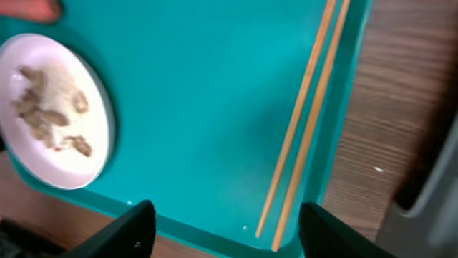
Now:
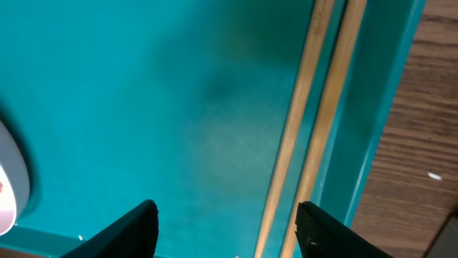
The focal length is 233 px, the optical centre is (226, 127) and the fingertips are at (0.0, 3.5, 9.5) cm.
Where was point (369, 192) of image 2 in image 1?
[340, 179]
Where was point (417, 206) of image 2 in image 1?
[370, 192]
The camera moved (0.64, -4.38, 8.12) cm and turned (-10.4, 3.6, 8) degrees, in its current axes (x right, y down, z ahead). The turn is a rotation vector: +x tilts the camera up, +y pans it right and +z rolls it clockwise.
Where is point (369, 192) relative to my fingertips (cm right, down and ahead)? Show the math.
Same point in image 1: (340, 179)
Lens distortion: small
Corrected for the turn = (340, 179) rotated by (10.4, -3.6, -8) degrees = (324, 121)
Shift in y = 121 − 192 = -71 px
Pixels from centre = 121 − 127 = -6 px
Depth = (focal length × move down − pixels from centre × move ahead) ÷ shift = (233 × (-4.38) − (-6) × 8.12) ÷ (-71) = (-1020.54 − (-48.72)) ÷ (-71) = -971.82 ÷ (-71) = 13.7 cm
Right of the camera = (x − centre x) × depth ÷ focal length = (369 − 226) × 13.7 ÷ 233 = 8.4 cm
Down from the camera = (y − centre y) × depth ÷ focal length = (192 − 127) × 13.7 ÷ 233 = 3.8 cm
From the fingertips = (right, down, depth) − fingertips = (8.4, 3.8, 13.7) − (0.0, 3.5, 9.5) = (8.4, 0.3, 4.2) cm
Is that point where the fingertips would close? no
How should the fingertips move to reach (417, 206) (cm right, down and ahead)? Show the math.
Same point in image 1: (370, 192)
Lens distortion: small
Corrected for the turn = (370, 192) rotated by (10.4, -3.6, -8) degrees = (352, 129)
Shift in y = 129 − 206 = -77 px
Pixels from centre = 129 − 127 = 2 px
Depth = (focal length × move down − pixels from centre × move ahead) ÷ shift = (233 × (-4.38) − 2 × 8.12) ÷ (-77) = (-1020.54 − 16.24) ÷ (-77) = -1036.78 ÷ (-77) = 13.5 cm
Right of the camera = (x − centre x) × depth ÷ focal length = (417 − 226) × 13.5 ÷ 233 = 11.1 cm
Down from the camera = (y − centre y) × depth ÷ focal length = (206 − 127) × 13.5 ÷ 233 = 4.6 cm
From the fingertips = (right, down, depth) − fingertips = (11.1, 4.6, 13.5) − (0.0, 3.5, 9.5) = (11.1, 1.1, 4.0) cm
Is that point where the fingertips would close? no
